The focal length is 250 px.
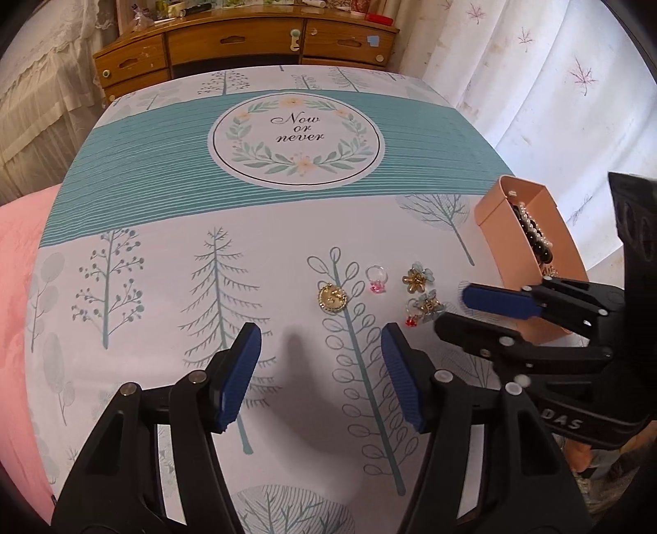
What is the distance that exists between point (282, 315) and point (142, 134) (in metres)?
0.29

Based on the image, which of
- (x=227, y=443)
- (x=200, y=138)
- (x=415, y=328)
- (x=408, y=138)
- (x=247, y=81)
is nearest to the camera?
(x=227, y=443)

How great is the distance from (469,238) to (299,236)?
0.541 ft

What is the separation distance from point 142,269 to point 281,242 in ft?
0.38

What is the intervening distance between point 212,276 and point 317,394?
4.20 inches

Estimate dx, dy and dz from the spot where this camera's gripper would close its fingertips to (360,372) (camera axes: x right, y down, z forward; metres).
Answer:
(0.025, 0.039, 0.019)

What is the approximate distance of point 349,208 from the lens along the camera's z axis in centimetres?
21.2

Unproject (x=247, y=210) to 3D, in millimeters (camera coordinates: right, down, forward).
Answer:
(-61, -39, 197)

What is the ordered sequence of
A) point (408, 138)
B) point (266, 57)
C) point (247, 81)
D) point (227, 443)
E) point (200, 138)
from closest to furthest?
point (227, 443)
point (200, 138)
point (408, 138)
point (247, 81)
point (266, 57)

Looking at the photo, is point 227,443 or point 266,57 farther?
point 266,57

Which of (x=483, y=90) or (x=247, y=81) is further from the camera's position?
(x=483, y=90)

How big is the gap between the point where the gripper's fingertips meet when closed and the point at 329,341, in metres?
0.03

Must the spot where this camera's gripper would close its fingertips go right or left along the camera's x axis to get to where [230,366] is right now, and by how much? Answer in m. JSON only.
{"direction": "left", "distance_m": 0.033}

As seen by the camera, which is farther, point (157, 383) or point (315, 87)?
point (315, 87)

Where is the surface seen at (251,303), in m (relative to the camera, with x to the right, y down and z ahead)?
(-0.047, 0.030, 0.162)

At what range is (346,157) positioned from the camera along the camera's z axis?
0.808 feet

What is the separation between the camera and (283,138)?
24.9 cm

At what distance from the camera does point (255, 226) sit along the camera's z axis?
19.1 centimetres

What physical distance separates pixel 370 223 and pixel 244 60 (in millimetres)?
893

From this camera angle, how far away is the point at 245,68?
1.151ft

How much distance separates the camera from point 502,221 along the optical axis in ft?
0.64

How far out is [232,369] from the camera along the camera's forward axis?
8.1 centimetres

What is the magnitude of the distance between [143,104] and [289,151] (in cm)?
29.7

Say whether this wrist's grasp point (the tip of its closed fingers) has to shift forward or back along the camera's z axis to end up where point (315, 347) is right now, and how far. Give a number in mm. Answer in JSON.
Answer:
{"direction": "forward", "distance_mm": 23}

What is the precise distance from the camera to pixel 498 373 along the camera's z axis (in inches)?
3.72

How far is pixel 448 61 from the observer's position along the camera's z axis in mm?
468

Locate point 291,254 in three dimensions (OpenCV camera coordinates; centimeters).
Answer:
(-2.2, -0.3, 18.4)
